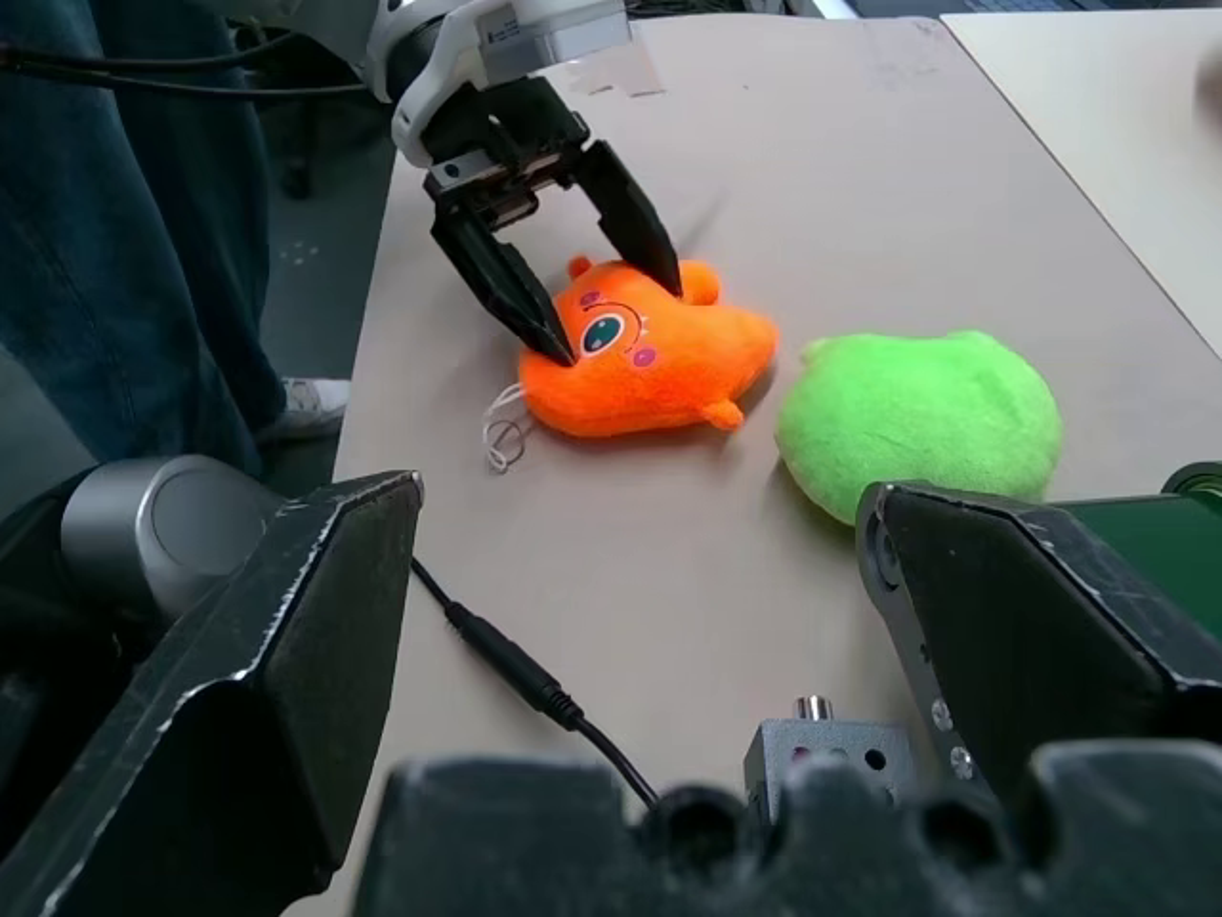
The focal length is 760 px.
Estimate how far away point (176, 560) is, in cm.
34.0
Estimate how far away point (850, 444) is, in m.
0.252
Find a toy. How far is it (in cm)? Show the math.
Position in the image: (948, 411)
Edge pixels: (776, 438), (1054, 404)
Apparent span = sqrt((1054 - 776)^2 + (438 - 404)^2) = 280 px
Actual span: about 9.4 cm
Depth = focal length * actual span / apparent span = 760 * 9.4 / 280 = 25.5 cm
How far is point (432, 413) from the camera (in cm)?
31.5
